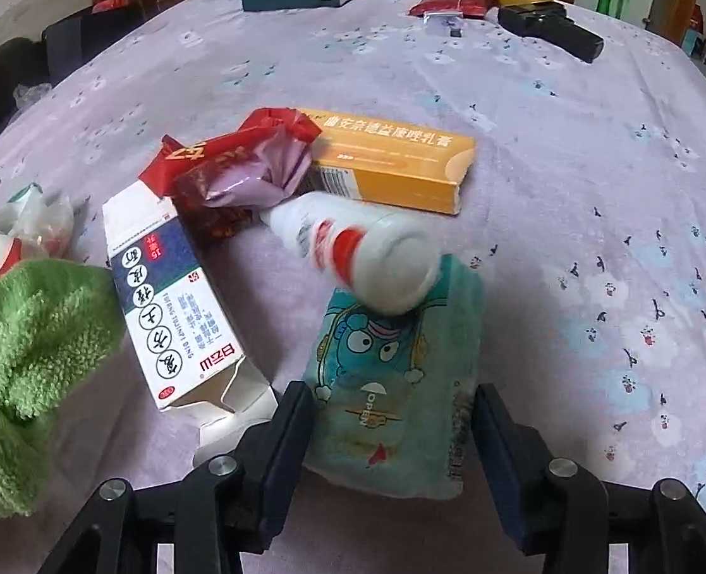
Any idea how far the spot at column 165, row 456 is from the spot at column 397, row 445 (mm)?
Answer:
94
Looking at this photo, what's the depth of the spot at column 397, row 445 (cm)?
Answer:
9.9
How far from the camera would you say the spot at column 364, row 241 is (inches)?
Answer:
4.5
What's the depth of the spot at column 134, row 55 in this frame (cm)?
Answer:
40.3
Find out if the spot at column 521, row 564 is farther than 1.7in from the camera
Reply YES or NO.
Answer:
YES
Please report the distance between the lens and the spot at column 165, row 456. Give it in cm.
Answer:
13.0
